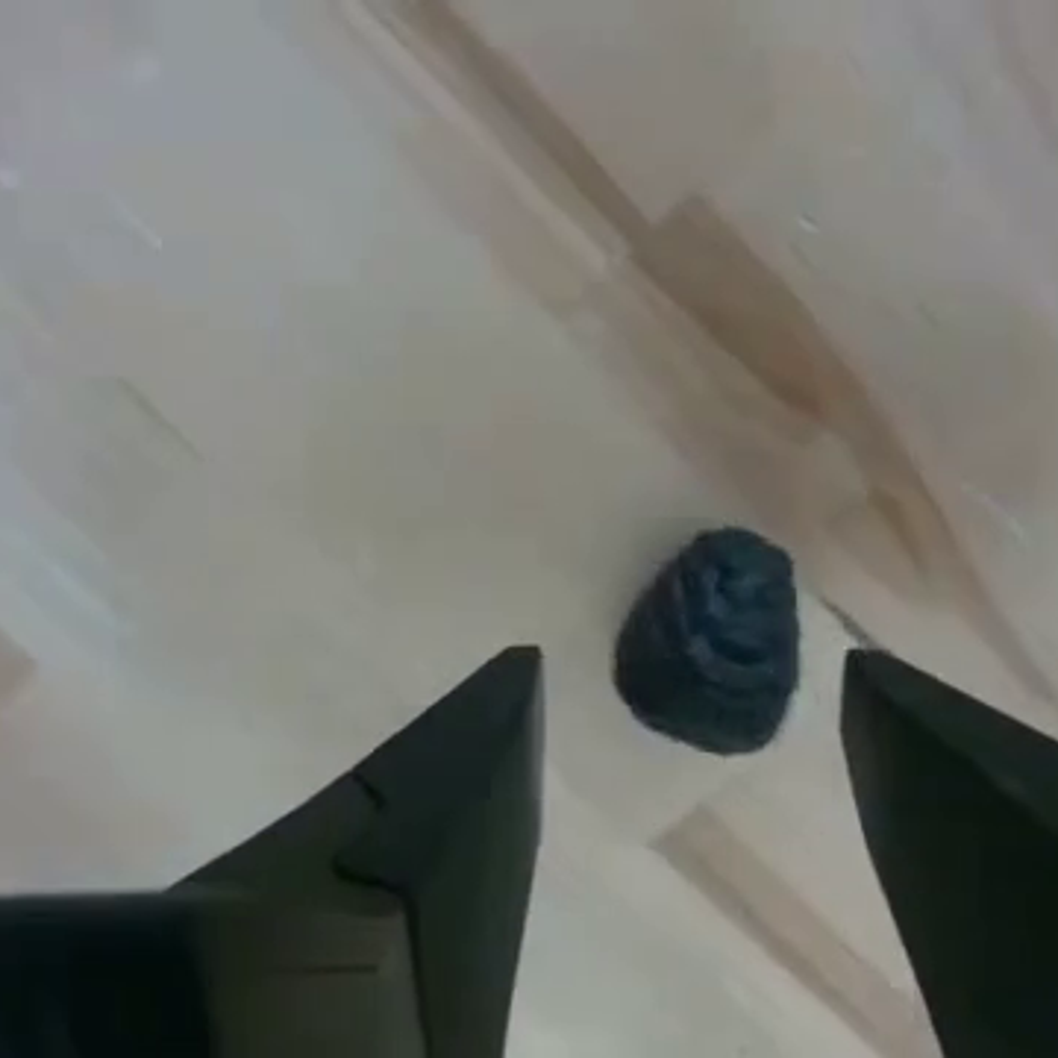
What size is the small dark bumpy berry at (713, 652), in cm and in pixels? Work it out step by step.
Real size ≈ 2.8 cm
Opposite edges: (672, 735), (768, 543)
Size in the image = √((768 - 672)² + (735 - 543)²) = 215 px
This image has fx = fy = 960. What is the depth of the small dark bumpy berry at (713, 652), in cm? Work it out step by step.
Depth = focal length × real size / size in the image = 960 × 2.8 / 215 = 12.5 cm
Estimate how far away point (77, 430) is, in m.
0.128
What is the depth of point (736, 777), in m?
0.141
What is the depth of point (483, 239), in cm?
11.9
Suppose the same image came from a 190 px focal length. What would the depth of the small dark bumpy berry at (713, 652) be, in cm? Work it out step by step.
Depth = focal length × real size / size in the image = 190 × 2.8 / 215 = 2.5 cm
